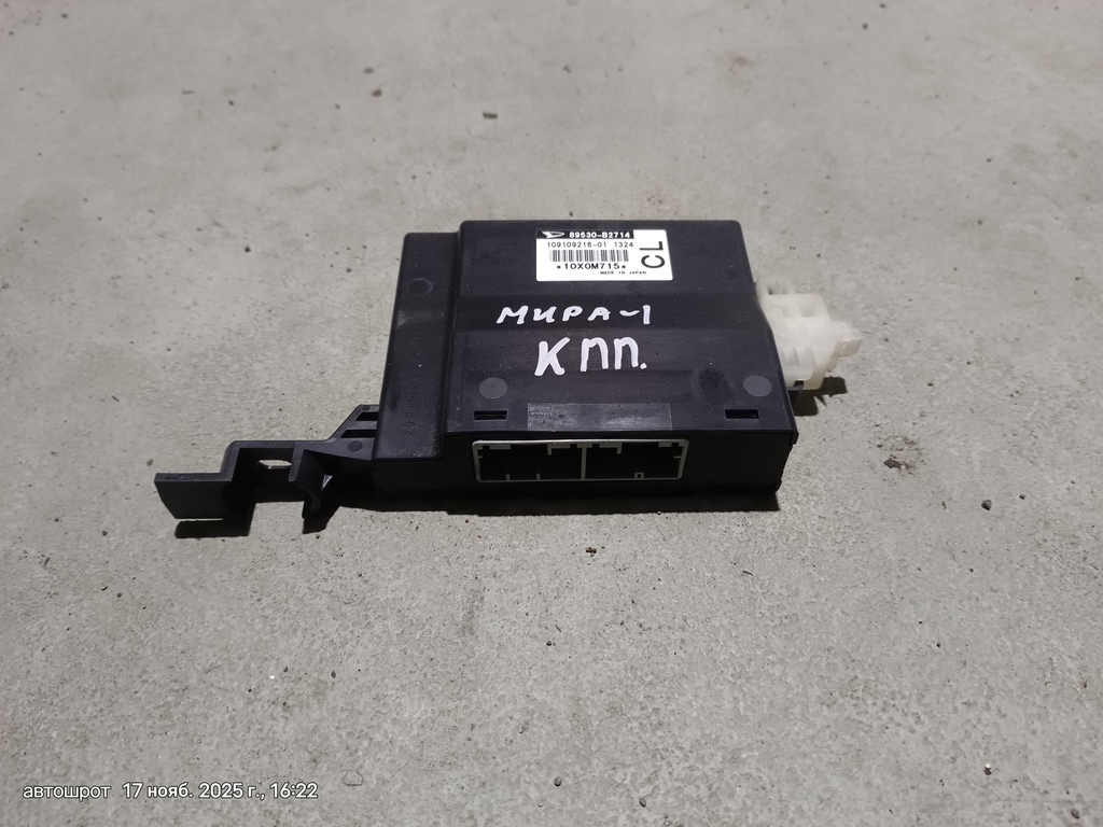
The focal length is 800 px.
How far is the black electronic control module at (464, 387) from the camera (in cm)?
29.9
